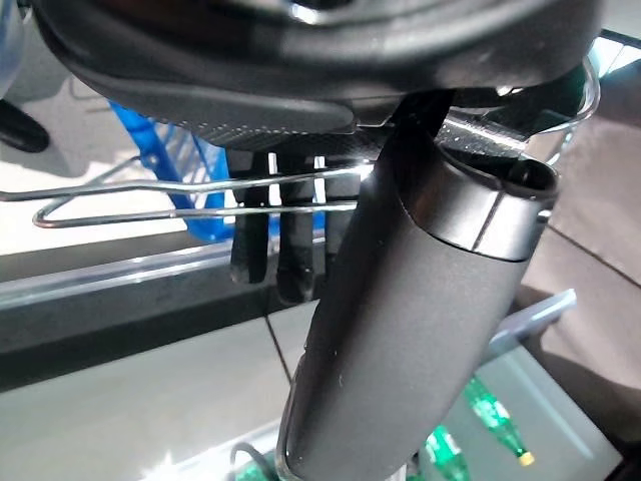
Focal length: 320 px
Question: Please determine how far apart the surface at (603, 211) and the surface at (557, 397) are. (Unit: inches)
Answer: ~24.1 inches

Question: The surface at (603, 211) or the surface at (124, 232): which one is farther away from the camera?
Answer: The surface at (603, 211)

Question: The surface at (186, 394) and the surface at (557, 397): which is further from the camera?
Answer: The surface at (557, 397)

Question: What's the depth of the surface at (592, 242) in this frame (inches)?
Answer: ~41.0 inches

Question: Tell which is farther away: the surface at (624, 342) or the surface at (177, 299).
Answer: The surface at (624, 342)

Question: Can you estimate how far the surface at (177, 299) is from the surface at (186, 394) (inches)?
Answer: ~9.4 inches

